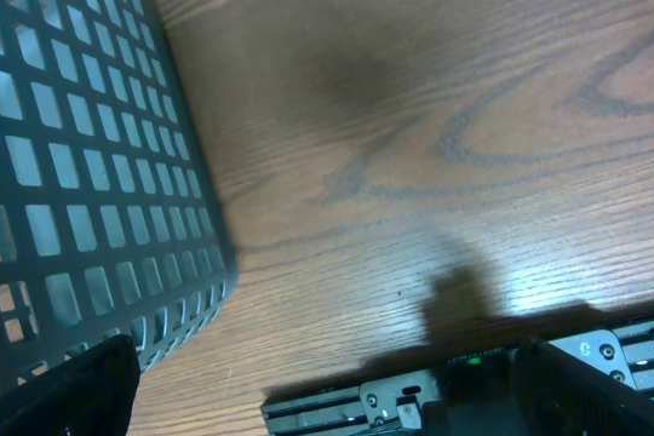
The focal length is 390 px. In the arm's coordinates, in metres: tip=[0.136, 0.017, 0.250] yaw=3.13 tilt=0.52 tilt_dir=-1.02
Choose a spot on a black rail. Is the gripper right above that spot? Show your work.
Black rail: pixel (313, 413)
Spot straight below the gripper: (408, 250)
Gap right in the picture ≈ -0.082 m
Gap up in the picture ≈ -0.151 m
Picture right, in the arm's axes = (cos(yaw), sin(yaw)) = (cos(3.13), sin(3.13)) = (-1.000, 0.012)
Picture up, in the arm's axes = (-sin(yaw), cos(yaw)) = (-0.012, -1.000)
Move = gap right × picture right + gap up × picture up = -0.082 × (-1.000, 0.012) + (-0.151) × (-0.012, -1.000) = (0.084, 0.150) m
New position = tip + move = (0.136, 0.017) + (0.084, 0.150) = (0.220, 0.167) m
Length of the move = √(0.084² + 0.150²) = 0.172 m
Lined up (within 0.02 m)? 0.172 ≥ 0.02, so no
